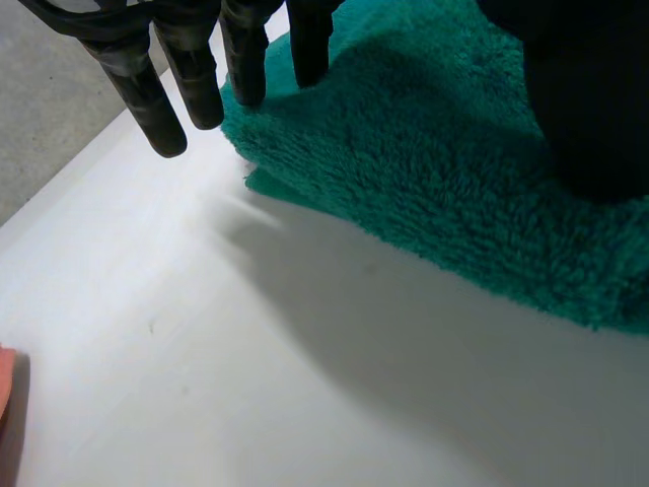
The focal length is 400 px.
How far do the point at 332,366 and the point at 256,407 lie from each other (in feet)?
0.096

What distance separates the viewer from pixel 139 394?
160 mm

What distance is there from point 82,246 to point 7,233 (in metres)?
0.287

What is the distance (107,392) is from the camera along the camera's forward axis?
171 mm

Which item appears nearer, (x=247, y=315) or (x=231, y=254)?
(x=247, y=315)

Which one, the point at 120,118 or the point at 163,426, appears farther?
the point at 120,118

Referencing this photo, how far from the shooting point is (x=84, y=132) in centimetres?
58.0

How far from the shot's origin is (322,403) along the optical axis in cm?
11.9

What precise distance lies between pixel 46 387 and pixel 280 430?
15.1 centimetres

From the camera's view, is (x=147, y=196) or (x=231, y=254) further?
(x=147, y=196)

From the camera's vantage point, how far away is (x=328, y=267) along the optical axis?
15.0cm

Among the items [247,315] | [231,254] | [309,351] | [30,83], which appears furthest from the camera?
[30,83]

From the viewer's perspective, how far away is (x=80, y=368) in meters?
0.194

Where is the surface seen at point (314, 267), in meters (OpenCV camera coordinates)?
(-0.004, 0.008, 0.153)

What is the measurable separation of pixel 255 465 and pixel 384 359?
0.050m

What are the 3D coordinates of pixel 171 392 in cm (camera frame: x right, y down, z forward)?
(-5.9, 5.5, 15.1)

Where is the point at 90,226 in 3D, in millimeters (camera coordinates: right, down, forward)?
(-190, -16, 321)

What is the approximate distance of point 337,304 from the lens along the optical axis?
5.42 inches

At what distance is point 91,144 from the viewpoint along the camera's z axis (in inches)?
22.48

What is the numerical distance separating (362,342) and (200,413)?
0.210 feet

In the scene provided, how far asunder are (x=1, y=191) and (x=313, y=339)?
2.022ft

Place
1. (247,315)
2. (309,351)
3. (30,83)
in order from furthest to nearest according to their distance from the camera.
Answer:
(30,83), (247,315), (309,351)

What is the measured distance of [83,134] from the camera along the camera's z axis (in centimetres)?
58.0
